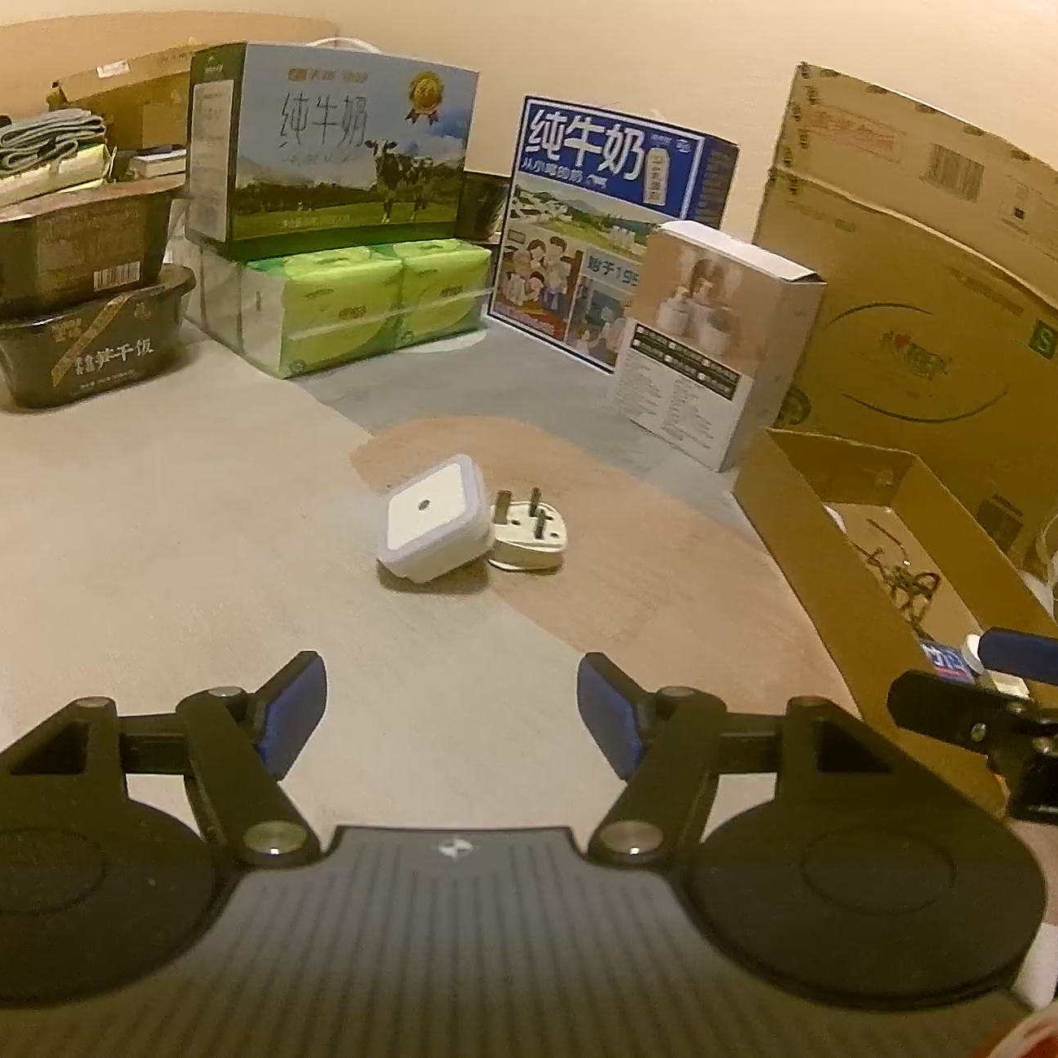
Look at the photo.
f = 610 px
> Moving the white square adapter horizontally to reach the big cardboard box at column 789, row 475: right or left?
right
> Is the 1.5 inches finger gap too small to fit the white square adapter? Reply YES or NO.
YES
